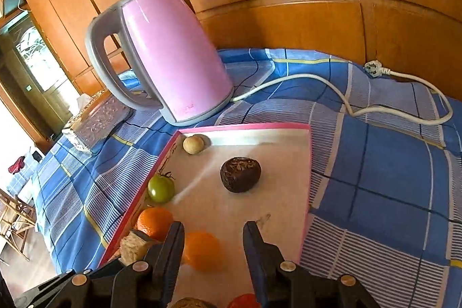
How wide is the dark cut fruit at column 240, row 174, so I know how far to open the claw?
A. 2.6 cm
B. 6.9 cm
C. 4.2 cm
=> C
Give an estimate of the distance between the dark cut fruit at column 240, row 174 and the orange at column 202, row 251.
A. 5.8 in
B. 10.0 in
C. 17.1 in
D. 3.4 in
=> D
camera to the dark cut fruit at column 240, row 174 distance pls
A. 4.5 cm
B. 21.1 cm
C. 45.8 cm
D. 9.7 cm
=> B
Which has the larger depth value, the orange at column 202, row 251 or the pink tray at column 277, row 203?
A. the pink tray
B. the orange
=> A
